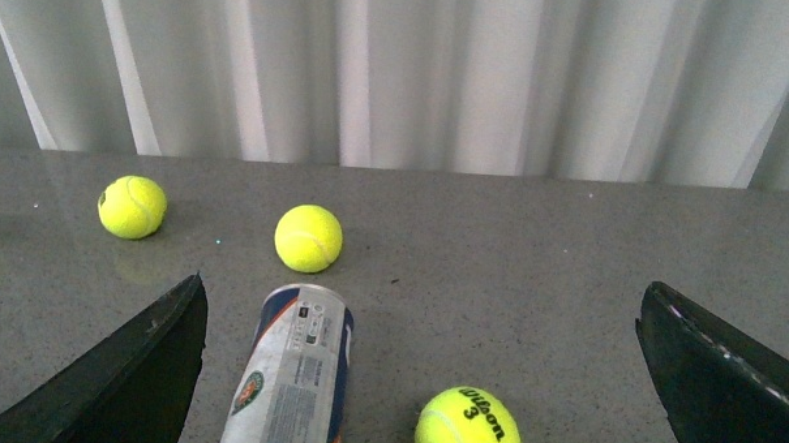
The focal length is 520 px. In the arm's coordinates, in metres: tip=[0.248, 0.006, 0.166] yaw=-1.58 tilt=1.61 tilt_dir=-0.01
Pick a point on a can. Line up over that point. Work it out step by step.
Can: at (292, 388)
Going straight down, the gripper lands: below the image
Error right in the image ≈ -0.061 m
Error up in the image ≈ 0.144 m
Image right, in the arm's axes = (cos(yaw), sin(yaw)) = (cos(-1.58), sin(-1.58)) = (-0.009, -1.000)
Image up, in the arm's axes = (-sin(yaw), cos(yaw)) = (1.000, -0.009)
Move = error right * image right + error up * image up = -0.061 * (-0.009, -1.000) + 0.144 * (1.000, -0.009) = (0.145, 0.060) m
Goal = tip + move = (0.248, 0.006) + (0.145, 0.060) = (0.393, 0.066) m
Length of the move = sqrt(0.145^2 + 0.060^2) = 0.157 m
Already lined up (within 0.02 m)? 0.157 >= 0.02, so no
